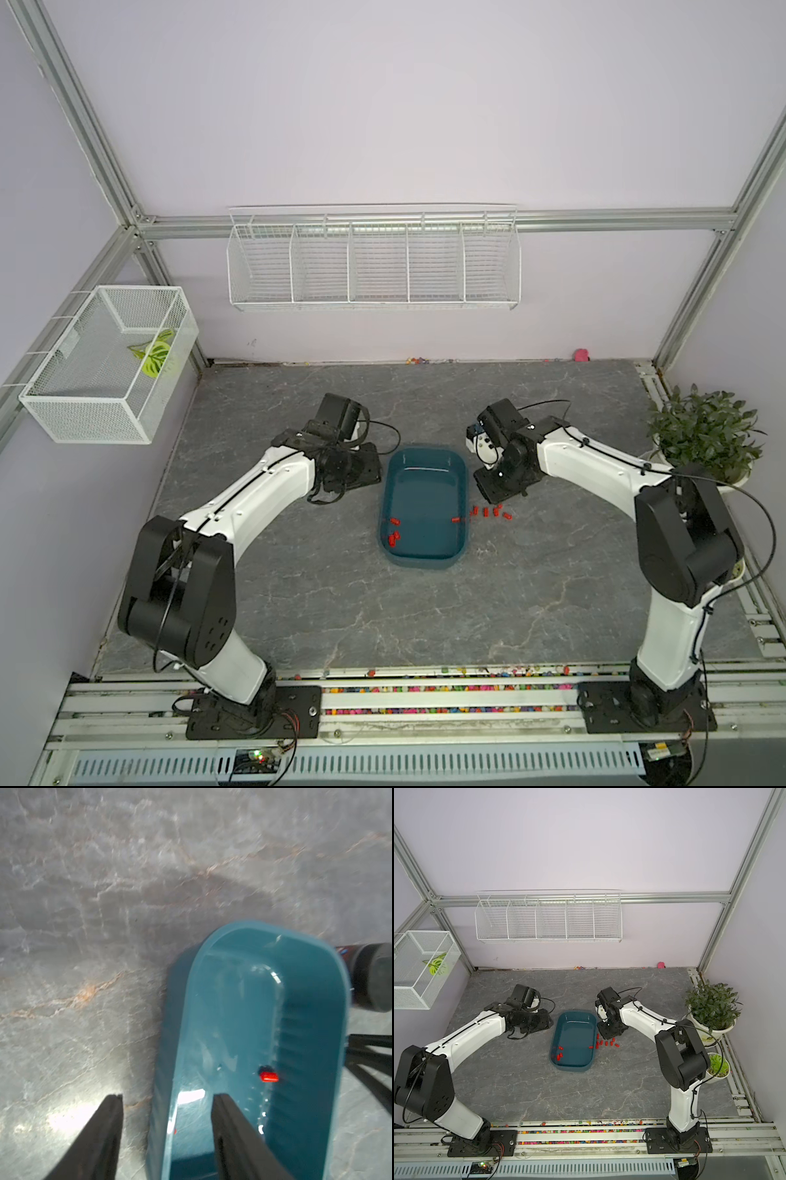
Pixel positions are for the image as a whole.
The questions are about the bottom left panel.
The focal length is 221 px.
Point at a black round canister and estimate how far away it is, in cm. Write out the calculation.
Pixel: (377, 976)
Edges: (369, 944), (373, 1011)
Size in the image = sqrt((373 - 369)^2 + (1011 - 944)^2) = 67 px
Physical size ≈ 6.6 cm
Depth = focal length * physical size / size in the image = 221 * 6.6 / 67 = 21.8 cm
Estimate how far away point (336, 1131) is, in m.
0.31
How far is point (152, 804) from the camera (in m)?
0.19
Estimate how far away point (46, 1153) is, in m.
0.17
